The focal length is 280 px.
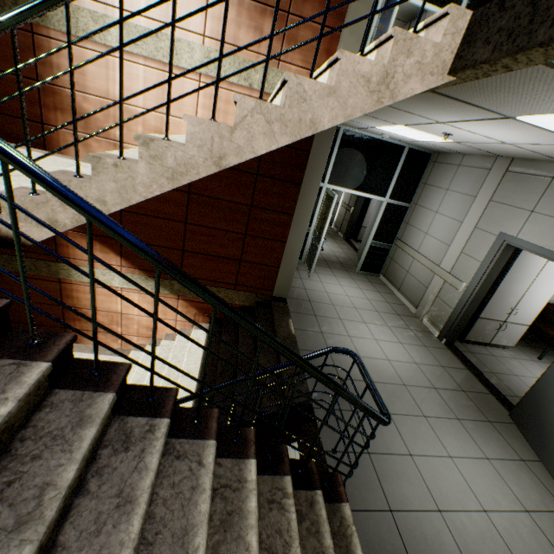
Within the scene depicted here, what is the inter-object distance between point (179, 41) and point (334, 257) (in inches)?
244

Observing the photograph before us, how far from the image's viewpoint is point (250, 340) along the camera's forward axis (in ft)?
15.0

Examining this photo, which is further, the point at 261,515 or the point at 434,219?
the point at 434,219

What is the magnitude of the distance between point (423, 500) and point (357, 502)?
2.23 feet

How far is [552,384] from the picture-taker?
3.38 metres

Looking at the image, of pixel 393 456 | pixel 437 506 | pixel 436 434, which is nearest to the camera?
pixel 437 506

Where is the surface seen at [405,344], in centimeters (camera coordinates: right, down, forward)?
(229, 120, 495)

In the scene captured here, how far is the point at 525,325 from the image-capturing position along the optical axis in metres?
5.37

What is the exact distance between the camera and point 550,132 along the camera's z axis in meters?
2.62

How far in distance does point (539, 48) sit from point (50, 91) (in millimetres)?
5025

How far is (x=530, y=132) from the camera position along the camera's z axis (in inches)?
110

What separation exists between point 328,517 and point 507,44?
10.2 feet

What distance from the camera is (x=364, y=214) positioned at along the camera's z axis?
10273 millimetres

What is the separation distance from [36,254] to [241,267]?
3.37m

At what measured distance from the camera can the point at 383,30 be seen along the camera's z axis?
4.84m

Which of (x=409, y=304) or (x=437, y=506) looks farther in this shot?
(x=409, y=304)

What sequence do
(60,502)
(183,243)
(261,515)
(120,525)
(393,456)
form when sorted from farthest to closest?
(183,243), (393,456), (261,515), (120,525), (60,502)

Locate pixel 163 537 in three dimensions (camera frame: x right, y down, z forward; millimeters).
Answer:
(-527, 1204, 1282)

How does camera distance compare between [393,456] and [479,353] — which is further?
[479,353]

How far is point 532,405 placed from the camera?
140 inches

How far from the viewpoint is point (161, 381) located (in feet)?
14.2

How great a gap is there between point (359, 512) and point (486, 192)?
523 cm

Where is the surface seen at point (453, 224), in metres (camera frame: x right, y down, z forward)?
(3.50, -1.04, 5.51)
